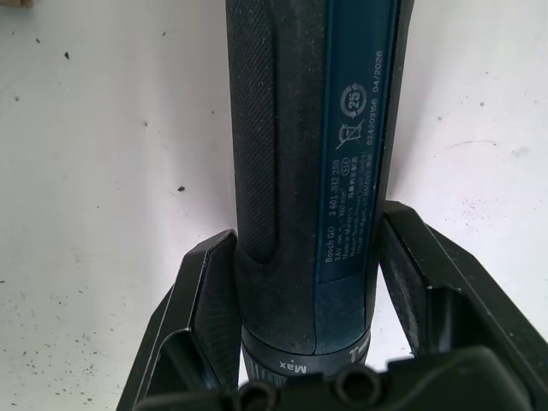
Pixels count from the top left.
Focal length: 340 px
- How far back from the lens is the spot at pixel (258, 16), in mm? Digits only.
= 62
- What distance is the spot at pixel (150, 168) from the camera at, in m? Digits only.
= 0.097
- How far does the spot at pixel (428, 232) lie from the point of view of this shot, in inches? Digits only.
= 3.0
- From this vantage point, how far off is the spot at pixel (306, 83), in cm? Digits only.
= 6.4
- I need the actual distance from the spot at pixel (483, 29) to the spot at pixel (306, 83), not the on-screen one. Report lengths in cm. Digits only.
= 5.9
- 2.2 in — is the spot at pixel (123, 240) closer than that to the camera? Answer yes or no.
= no
